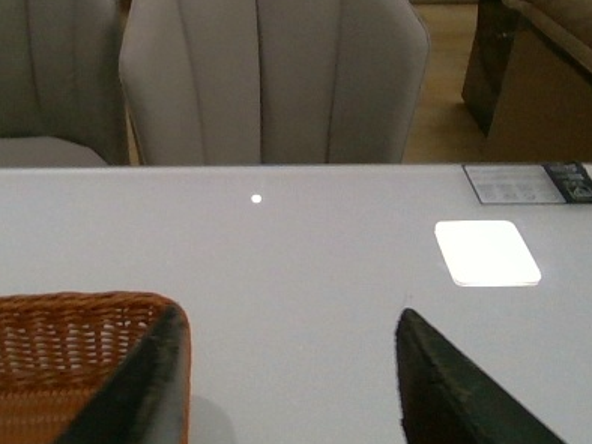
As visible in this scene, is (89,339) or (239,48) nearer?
(89,339)

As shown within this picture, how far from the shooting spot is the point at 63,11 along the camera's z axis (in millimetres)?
990

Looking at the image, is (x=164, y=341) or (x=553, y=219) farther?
(x=553, y=219)

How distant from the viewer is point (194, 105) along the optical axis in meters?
0.94

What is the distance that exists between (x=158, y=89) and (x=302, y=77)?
0.753ft

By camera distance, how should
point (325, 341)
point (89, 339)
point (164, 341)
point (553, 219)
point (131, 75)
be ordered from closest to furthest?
point (164, 341) → point (89, 339) → point (325, 341) → point (553, 219) → point (131, 75)

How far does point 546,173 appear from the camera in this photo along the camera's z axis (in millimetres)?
715

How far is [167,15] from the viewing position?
33.65 inches

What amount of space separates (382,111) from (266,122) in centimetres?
18.8

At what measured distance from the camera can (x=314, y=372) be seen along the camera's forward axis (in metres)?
0.47

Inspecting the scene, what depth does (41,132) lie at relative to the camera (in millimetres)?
1158

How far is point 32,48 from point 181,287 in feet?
2.42

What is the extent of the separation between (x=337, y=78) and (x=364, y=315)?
51.0 cm

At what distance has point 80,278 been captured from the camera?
53.3 cm

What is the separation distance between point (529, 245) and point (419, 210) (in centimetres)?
11.2

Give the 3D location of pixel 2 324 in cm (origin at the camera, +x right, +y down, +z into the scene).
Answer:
(-20.5, 7.2, 40.3)

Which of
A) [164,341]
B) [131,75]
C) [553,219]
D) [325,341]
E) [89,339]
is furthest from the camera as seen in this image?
[131,75]

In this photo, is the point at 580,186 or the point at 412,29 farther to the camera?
the point at 412,29

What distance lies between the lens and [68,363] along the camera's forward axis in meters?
0.42

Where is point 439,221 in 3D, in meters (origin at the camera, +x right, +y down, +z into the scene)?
(0.149, -0.002, 0.646)

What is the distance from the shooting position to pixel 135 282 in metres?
0.54

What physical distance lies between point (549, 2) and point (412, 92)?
641 mm

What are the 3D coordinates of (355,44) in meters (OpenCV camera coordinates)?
(0.089, -0.270, 0.906)
